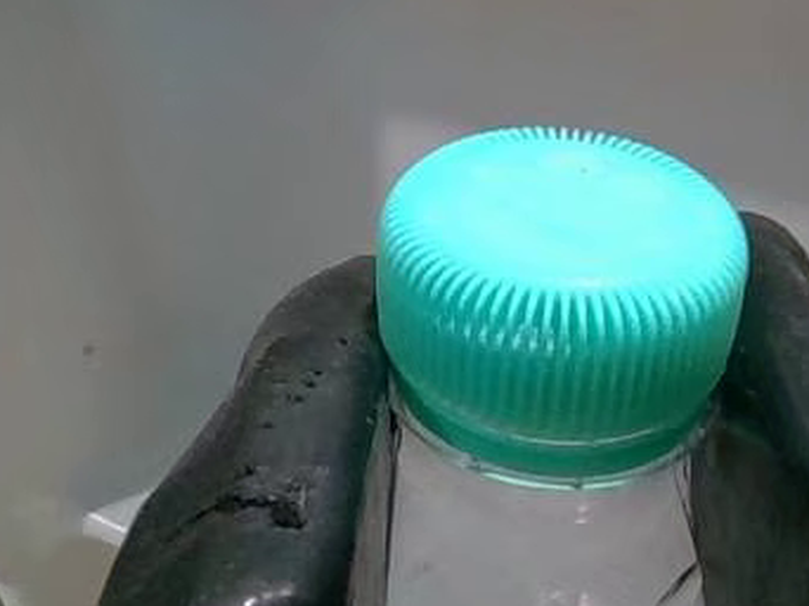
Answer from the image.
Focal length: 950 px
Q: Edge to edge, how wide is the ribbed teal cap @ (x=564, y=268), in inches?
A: Around 1.1 in across.
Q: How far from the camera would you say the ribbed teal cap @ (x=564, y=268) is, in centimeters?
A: Approximately 6.9 cm.
